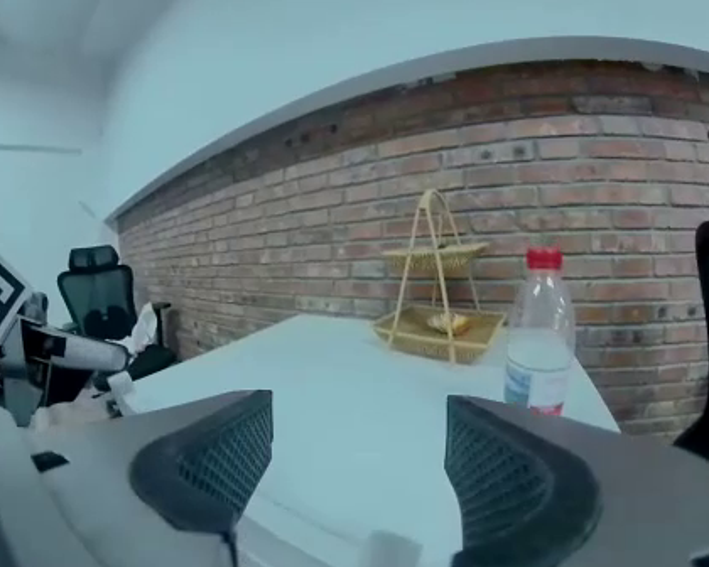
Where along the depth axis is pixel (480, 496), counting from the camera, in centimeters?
6.6 cm.

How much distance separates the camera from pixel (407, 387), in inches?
15.8 in.

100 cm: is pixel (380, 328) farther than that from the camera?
No.

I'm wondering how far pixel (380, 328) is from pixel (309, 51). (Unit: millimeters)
797 mm.

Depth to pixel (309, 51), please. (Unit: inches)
23.0 in.

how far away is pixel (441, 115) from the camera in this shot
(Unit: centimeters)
59.2 cm.

